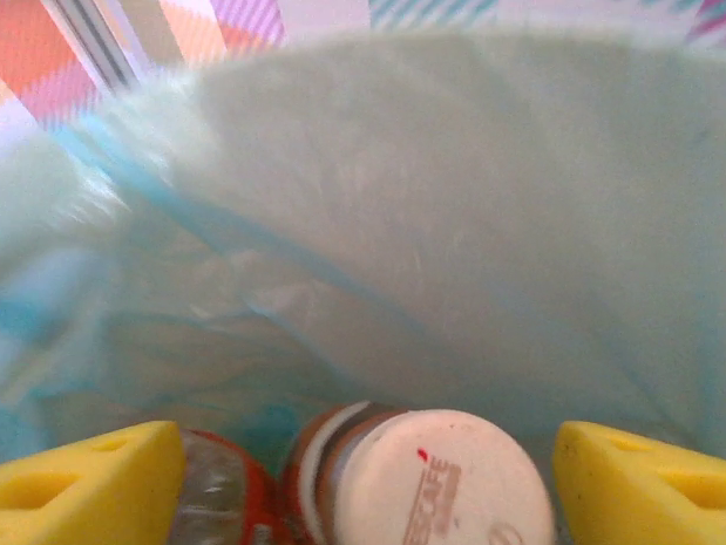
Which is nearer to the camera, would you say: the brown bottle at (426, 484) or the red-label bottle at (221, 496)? The brown bottle, I think.
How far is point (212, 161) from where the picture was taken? Around 121 mm.
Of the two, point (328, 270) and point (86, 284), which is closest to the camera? Point (86, 284), it seems.
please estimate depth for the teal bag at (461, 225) 135 mm from the camera.
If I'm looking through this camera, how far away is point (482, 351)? It's 159 mm away.
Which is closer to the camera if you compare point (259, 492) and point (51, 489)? Point (51, 489).
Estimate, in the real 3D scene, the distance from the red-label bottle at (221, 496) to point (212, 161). Around 105 mm, point to point.
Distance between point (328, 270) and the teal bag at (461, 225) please Best guess: 44 mm.
